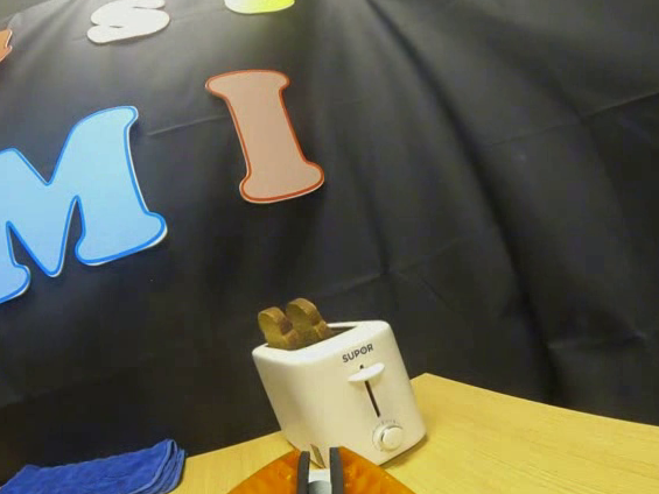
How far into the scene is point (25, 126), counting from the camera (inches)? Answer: I'd say 19.3 in.
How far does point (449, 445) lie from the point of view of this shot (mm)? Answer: 303 mm from the camera.
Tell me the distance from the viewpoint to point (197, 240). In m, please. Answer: About 0.569 m from the camera.
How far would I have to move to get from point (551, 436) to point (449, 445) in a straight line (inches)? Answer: I get 4.1 in.
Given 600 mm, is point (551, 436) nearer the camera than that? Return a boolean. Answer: true
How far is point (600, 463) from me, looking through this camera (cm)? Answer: Maybe 17.4 cm.
